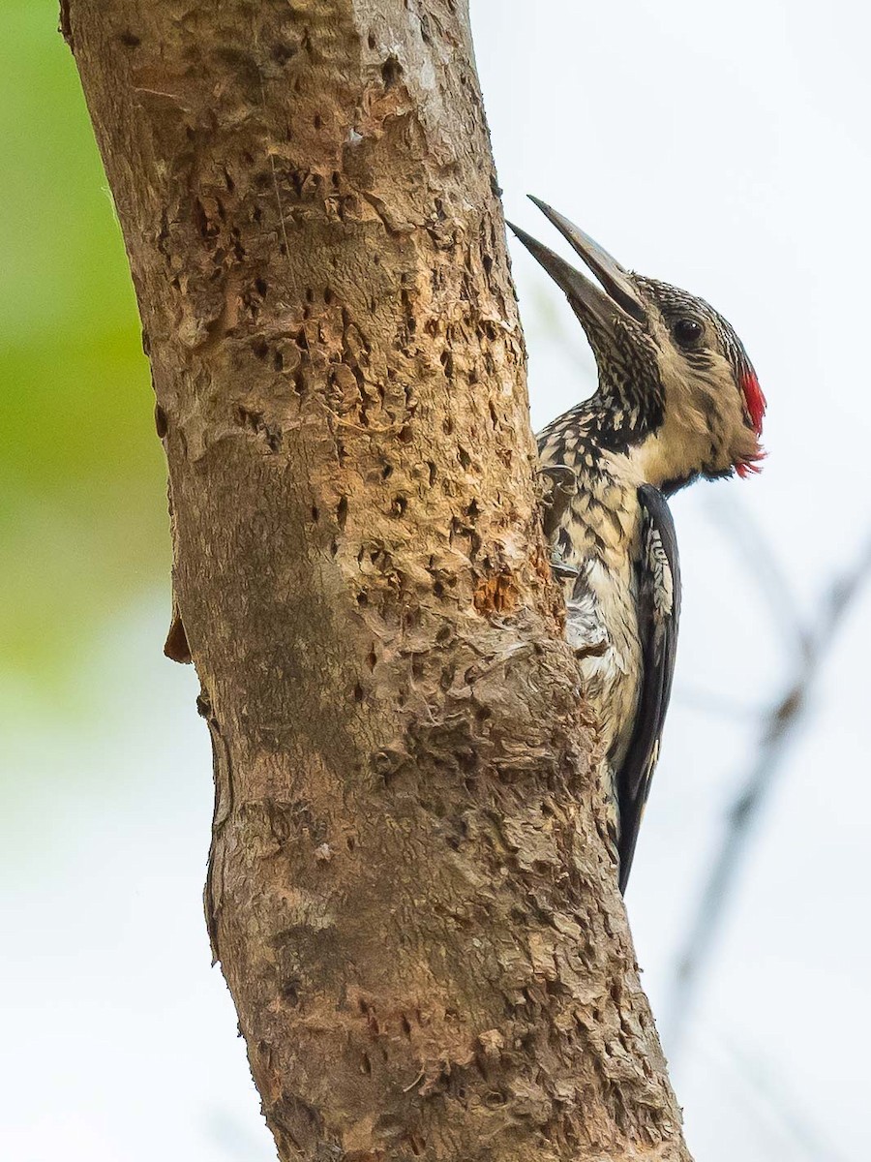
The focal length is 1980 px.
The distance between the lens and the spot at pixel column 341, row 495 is 32 cm.
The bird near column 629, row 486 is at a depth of 49 cm.
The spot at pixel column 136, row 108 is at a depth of 32 cm.
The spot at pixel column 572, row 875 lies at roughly 32 cm from the camera.
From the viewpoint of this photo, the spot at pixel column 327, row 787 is 32 cm away.
